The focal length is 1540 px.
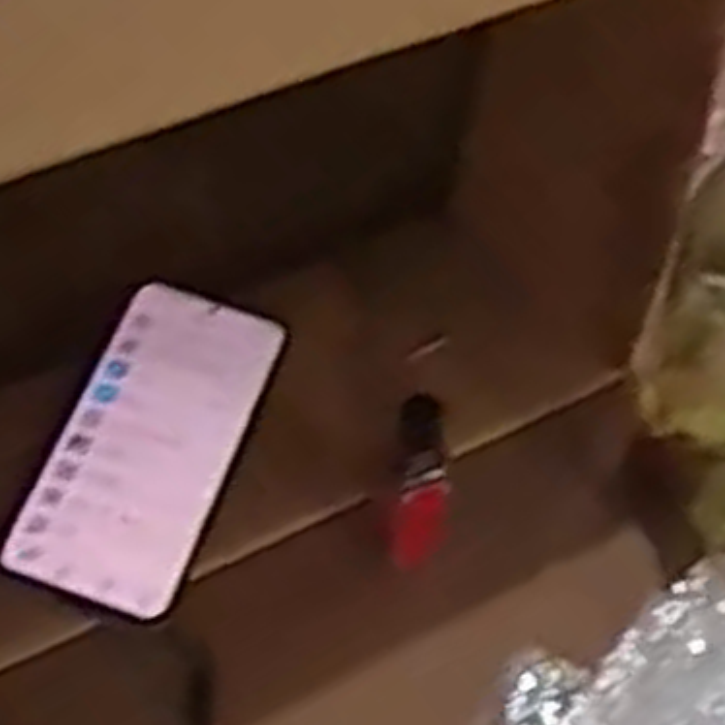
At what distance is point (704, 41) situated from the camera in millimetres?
612

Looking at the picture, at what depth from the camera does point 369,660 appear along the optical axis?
2.039 feet

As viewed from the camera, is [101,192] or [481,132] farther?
[481,132]

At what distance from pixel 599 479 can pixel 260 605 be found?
16.6 cm

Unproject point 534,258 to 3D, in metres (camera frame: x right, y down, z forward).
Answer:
(0.079, -0.048, 0.719)

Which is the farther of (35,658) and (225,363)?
(225,363)

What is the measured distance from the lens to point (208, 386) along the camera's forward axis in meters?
0.67

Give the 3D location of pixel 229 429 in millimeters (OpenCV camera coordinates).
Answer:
(-57, 29, 662)

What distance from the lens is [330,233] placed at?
710mm

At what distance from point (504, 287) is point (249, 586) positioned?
0.19 metres

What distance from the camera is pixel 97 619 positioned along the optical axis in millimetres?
612

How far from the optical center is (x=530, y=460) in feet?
2.27

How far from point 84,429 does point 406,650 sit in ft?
0.53

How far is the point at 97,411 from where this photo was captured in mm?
654

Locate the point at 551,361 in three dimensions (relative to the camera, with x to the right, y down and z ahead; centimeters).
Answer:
(8.7, -0.1, 71.7)

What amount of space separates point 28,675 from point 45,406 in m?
0.12

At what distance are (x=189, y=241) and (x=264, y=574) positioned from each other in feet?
0.49

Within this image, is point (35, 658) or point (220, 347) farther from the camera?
point (220, 347)

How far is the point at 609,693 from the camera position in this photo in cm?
58.0

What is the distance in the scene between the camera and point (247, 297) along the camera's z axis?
0.70m

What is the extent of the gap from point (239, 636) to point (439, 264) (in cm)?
20.3
